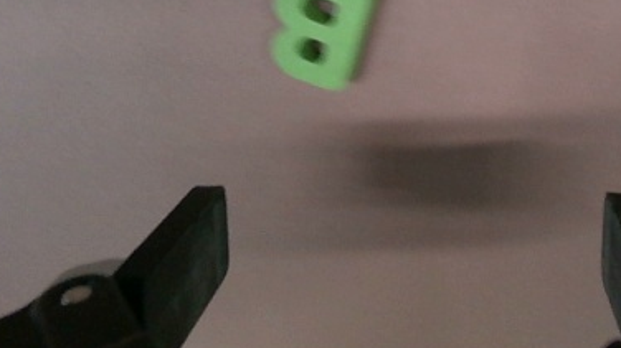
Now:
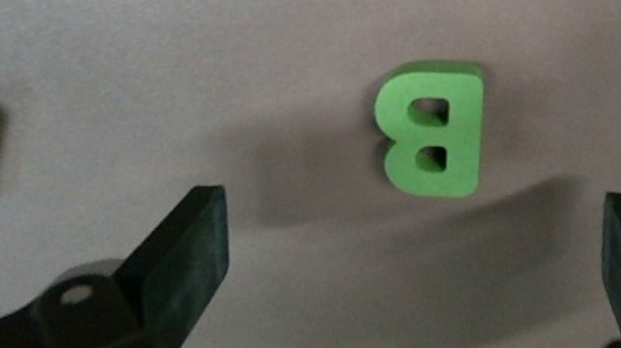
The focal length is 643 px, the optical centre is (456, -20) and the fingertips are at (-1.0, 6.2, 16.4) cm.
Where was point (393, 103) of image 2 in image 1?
out of view
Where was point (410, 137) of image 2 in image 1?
[297, 26]
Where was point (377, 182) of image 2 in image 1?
[260, 55]
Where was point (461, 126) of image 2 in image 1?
[345, 30]
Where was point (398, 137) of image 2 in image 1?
[288, 23]
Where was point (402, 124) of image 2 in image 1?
[294, 13]
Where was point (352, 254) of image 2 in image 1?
[227, 112]
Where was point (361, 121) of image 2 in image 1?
[263, 1]
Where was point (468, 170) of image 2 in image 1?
[340, 69]
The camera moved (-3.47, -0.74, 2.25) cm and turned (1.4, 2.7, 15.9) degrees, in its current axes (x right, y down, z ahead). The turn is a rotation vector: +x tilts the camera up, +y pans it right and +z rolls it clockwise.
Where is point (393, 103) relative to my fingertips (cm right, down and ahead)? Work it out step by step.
Same point in image 1: out of view, so can't triangulate
Depth: about 14.9 cm
Right of the camera = (x - centre x) * depth / focal length = (393 - 456) * 14.9 / 643 = -1.5 cm
Down from the camera = (y - centre y) * depth / focal length = (103 - (-20)) * 14.9 / 643 = 2.9 cm
From the fingertips = (right, down, depth) - fingertips = (-1.5, 2.9, 14.9) - (-1.0, 6.2, 16.4) = (-0.5, -3.3, -1.5) cm
Between the fingers? no
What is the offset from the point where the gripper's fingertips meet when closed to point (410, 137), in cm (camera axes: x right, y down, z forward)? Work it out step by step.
Same point in image 1: (297, 26)
Lens distortion: small
Without the rotation = (297, 26) rotated by (-1.4, -2.7, -15.9) degrees = (286, 89)
Parallax in x = 286 - 410 = -124 px
Pixels from centre = 286 - 456 = -170 px
Depth = (focal length * move right - pixels from centre * move ahead) / parallax = (643 * (-3.47) - (-170) * 2.25) / (-124) = (-2231.21 - (-382.5)) / (-124) = -1848.71 / (-124) = 14.9 cm
Right of the camera = (x - centre x) * depth / focal length = (410 - 456) * 14.9 / 643 = -1.1 cm
Down from the camera = (y - centre y) * depth / focal length = (137 - (-20)) * 14.9 / 643 = 3.6 cm
From the fingertips = (right, down, depth) - fingertips = (-1.1, 3.6, 14.9) - (-1.0, 6.2, 16.4) = (-0.1, -2.6, -1.5) cm
Between the fingers? no
